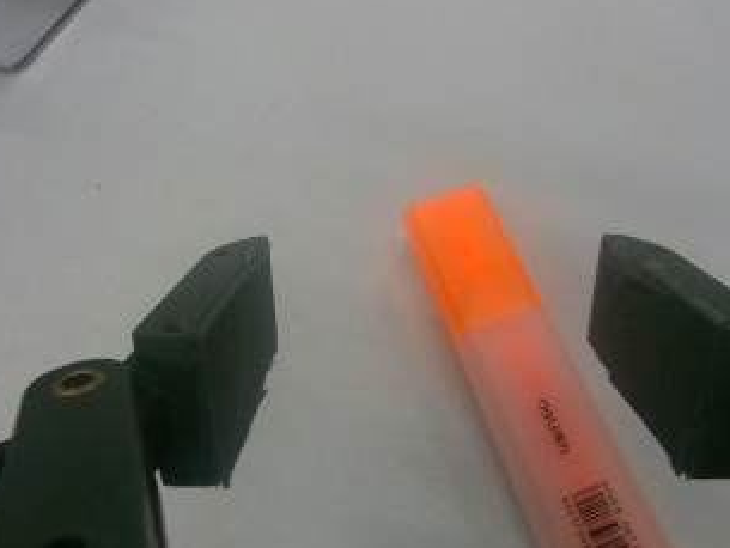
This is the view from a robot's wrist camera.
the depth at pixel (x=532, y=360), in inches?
4.7

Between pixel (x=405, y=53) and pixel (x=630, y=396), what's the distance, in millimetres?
149

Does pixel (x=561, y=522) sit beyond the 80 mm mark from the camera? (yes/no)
Yes

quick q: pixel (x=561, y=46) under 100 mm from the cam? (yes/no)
No

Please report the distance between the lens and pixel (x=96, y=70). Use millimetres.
204

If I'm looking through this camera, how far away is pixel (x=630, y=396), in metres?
0.089

